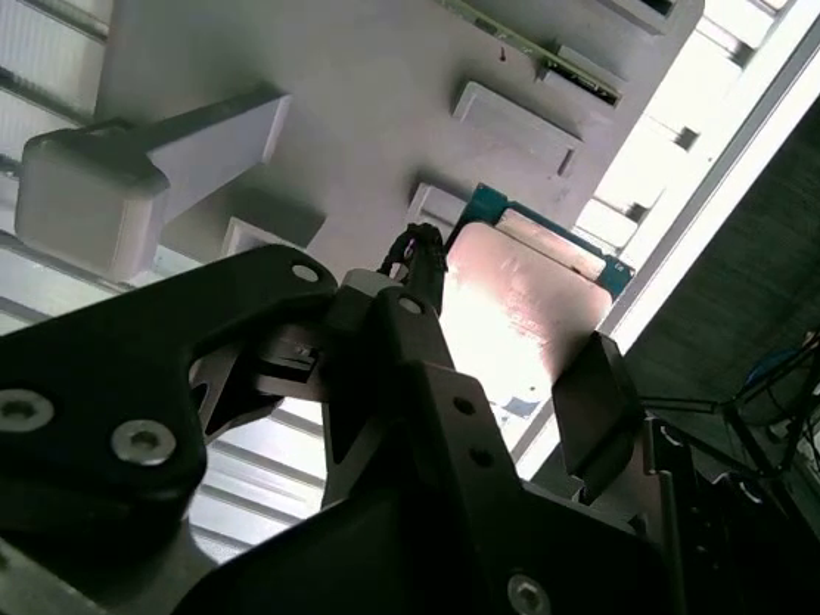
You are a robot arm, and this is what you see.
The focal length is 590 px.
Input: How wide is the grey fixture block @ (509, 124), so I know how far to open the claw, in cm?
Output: Approx. 1.6 centimetres.
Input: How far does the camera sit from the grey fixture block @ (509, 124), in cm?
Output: Approx. 25.0 centimetres.
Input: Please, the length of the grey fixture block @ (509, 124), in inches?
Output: Approx. 2.2 inches.
